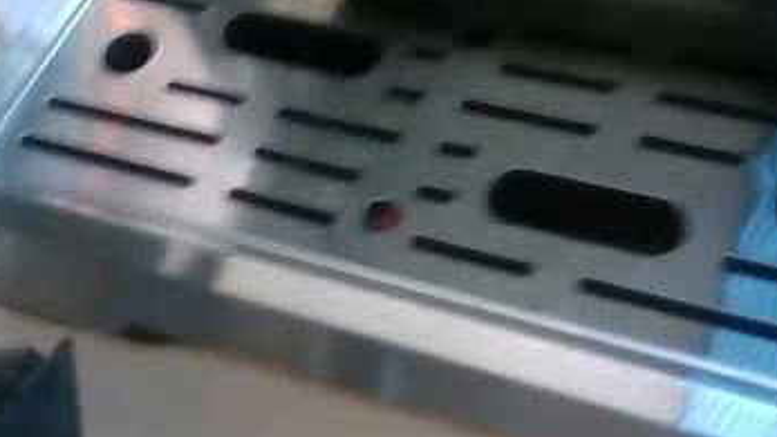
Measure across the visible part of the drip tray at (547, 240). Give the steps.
Physical size ~ 11.7 cm
Opposite edges: (373, 391), (490, 21)
Size in the image = sqrt((490 - 373)**2 + (391 - 21)**2) = 388 px
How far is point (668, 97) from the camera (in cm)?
38.6
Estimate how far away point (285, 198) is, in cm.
39.6
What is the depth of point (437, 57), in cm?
41.6
